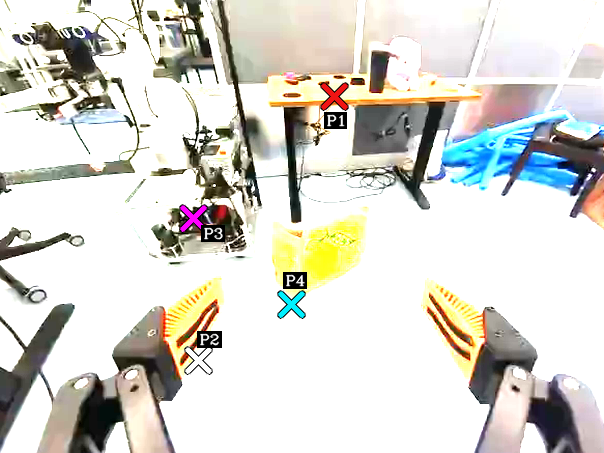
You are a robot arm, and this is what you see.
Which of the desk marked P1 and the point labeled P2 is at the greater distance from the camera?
The desk marked P1.

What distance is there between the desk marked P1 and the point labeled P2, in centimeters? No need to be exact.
127 centimetres.

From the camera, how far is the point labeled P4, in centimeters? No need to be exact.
113 centimetres.

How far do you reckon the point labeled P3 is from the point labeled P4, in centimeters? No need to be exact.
64 centimetres.

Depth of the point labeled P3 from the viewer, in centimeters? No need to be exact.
127 centimetres.

